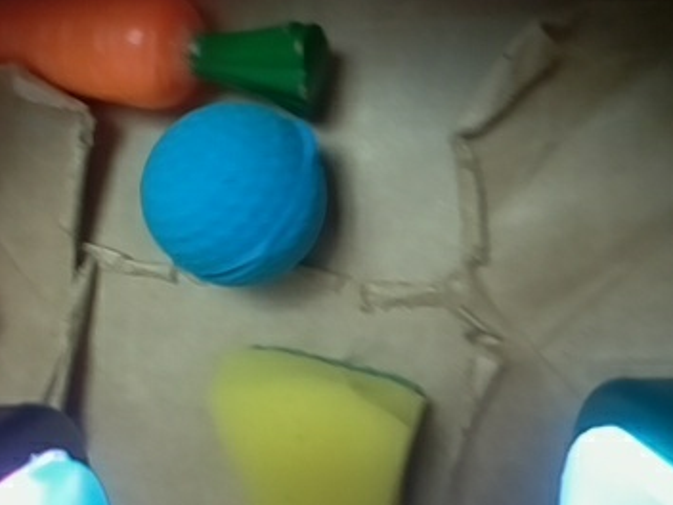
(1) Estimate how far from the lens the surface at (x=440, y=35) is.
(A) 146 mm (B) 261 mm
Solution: (A) 146 mm
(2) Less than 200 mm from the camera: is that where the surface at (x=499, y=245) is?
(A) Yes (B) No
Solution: (A) Yes
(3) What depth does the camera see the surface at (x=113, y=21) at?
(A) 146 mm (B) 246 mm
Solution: (A) 146 mm
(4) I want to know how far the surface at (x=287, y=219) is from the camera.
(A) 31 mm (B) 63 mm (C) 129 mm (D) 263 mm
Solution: (C) 129 mm
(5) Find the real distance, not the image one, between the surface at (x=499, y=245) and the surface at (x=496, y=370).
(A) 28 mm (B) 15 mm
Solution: (A) 28 mm
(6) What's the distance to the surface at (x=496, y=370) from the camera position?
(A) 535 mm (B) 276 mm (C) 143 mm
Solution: (C) 143 mm
